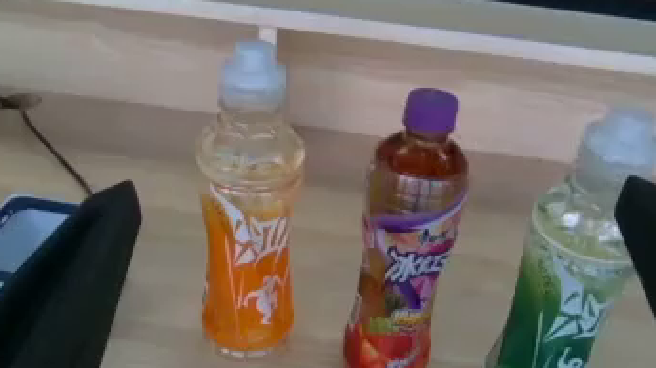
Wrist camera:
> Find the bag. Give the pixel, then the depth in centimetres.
not in this picture
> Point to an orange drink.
(252, 245)
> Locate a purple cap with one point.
(431, 113)
